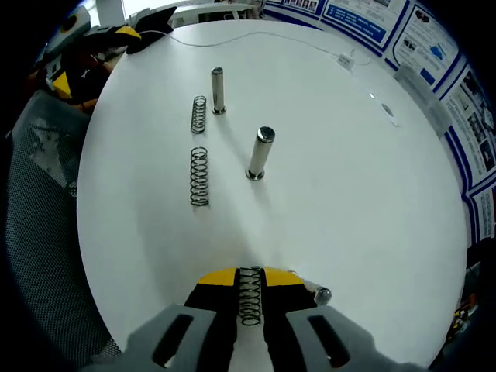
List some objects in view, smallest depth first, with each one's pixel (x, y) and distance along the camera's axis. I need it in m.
- silver metal pin: [322, 296], 0.066 m
- silver metal pin: [265, 136], 0.095 m
- silver metal pin: [217, 73], 0.120 m

